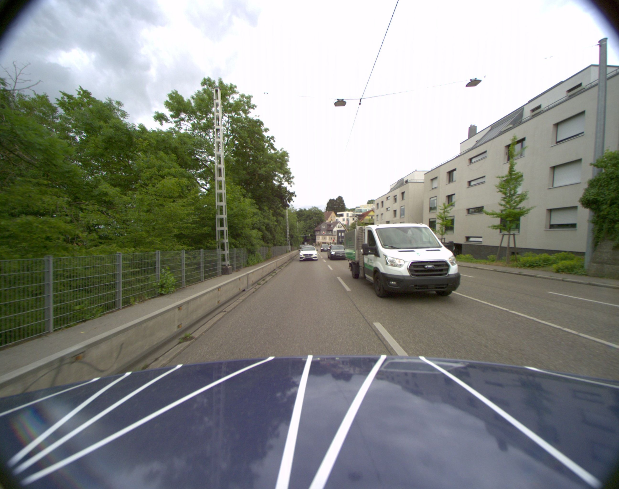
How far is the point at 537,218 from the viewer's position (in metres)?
15.5

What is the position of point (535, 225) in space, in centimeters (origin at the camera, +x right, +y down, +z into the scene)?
(1624, -157, 1570)

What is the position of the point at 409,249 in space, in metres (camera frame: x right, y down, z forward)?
(3.11, 0.10, 6.87)

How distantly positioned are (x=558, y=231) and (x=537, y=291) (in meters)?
11.1

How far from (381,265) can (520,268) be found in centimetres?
1131

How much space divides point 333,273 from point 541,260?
1173 cm

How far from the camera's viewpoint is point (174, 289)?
764 centimetres

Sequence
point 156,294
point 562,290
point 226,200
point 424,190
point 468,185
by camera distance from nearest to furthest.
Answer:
point 156,294
point 562,290
point 226,200
point 468,185
point 424,190

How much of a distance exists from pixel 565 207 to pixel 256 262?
20.9 m

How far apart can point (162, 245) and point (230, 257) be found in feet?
12.0

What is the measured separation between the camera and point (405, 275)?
649 cm

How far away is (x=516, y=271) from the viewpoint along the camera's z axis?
11.9 meters

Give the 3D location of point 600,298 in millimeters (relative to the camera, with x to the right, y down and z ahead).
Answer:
(8667, 1537, 6505)

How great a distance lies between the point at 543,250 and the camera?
15121mm

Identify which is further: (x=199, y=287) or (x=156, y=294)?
(x=199, y=287)

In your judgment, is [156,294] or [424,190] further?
[424,190]

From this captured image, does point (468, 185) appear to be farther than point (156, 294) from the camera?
Yes

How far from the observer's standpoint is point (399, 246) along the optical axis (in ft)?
27.6

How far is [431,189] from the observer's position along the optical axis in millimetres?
29442

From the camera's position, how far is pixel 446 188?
85.7 feet

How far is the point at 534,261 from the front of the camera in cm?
1198

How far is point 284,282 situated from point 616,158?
46.2ft

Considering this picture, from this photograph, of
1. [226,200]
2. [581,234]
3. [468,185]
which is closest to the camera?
[226,200]
